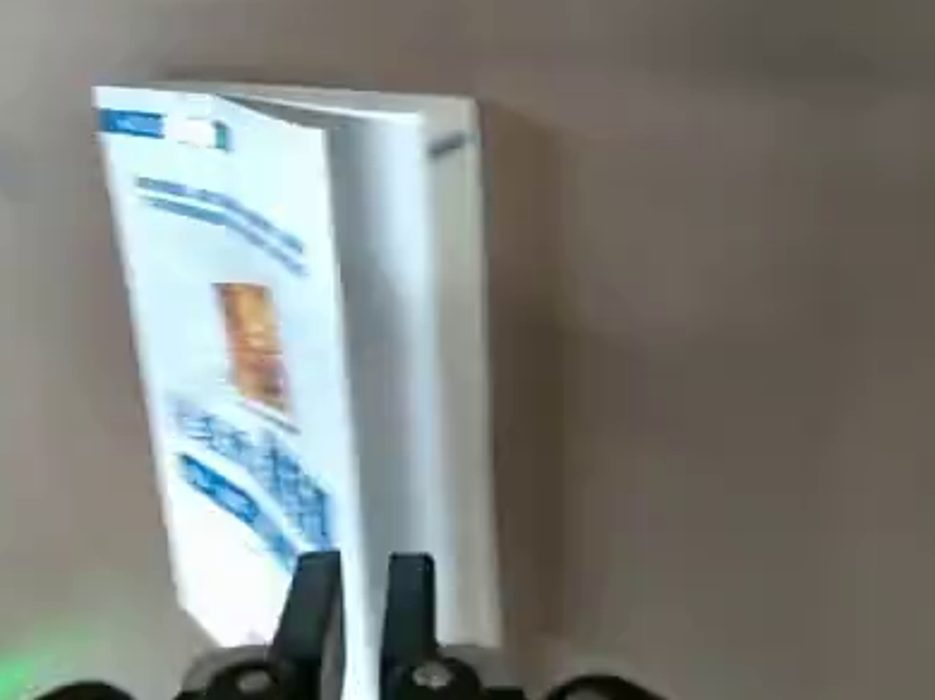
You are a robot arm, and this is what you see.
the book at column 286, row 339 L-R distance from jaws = left 3.3 centimeters
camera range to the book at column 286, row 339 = 28.5 centimeters
